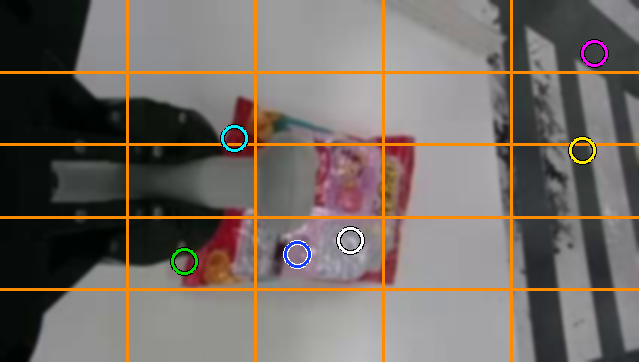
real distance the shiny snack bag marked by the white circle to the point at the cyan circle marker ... 15.1 cm
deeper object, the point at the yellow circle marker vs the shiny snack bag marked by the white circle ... the point at the yellow circle marker
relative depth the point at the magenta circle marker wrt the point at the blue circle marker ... 268.6 cm
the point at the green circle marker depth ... 29.3 cm
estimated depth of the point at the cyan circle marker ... 29.6 cm
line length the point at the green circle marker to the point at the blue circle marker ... 10.1 cm
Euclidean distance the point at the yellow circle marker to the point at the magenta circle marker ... 118.2 cm
